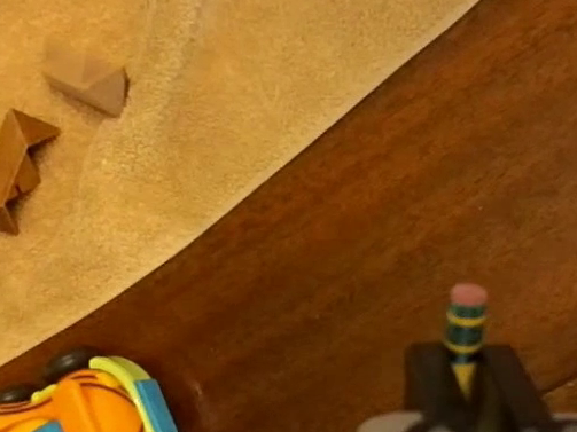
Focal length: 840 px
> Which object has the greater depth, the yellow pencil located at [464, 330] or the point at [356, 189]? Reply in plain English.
From the camera's viewpoint, the farther of the yellow pencil located at [464, 330] and the point at [356, 189] is the point at [356, 189].
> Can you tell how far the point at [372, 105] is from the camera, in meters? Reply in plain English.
From the lens, the point at [372, 105] is about 0.406m away.
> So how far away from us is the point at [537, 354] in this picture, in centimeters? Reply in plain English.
Relative to the camera, the point at [537, 354] sits at a depth of 35.9cm.
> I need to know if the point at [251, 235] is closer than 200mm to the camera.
No.
